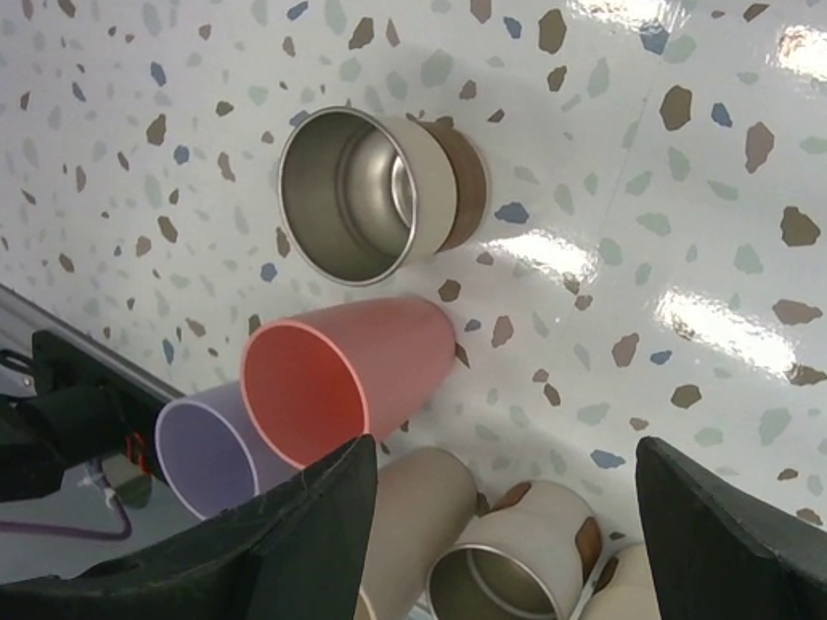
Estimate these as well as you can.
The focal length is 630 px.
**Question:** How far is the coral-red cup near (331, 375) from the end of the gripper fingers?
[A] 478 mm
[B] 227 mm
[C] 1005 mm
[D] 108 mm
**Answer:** B

